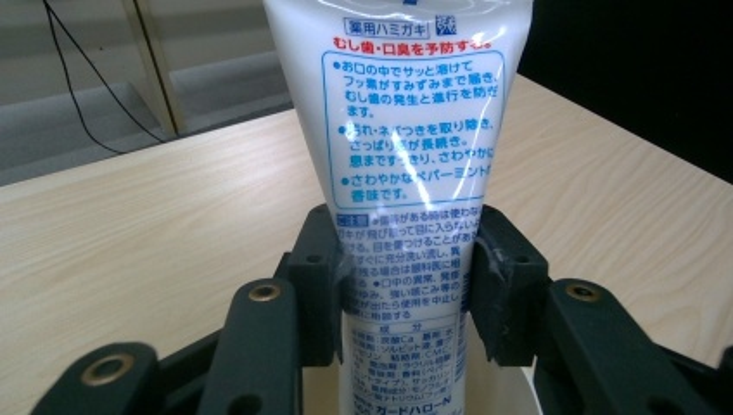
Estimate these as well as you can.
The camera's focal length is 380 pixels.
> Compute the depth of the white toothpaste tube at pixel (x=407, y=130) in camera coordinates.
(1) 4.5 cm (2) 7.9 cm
(2) 7.9 cm
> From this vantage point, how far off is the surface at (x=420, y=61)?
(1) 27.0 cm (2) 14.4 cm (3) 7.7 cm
(3) 7.7 cm
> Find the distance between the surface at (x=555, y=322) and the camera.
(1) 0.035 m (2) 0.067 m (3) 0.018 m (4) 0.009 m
(2) 0.067 m
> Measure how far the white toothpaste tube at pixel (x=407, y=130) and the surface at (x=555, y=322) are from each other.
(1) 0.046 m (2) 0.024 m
(1) 0.046 m
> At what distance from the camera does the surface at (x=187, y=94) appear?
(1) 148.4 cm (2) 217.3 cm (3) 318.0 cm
(1) 148.4 cm
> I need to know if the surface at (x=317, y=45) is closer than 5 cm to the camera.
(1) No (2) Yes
(1) No
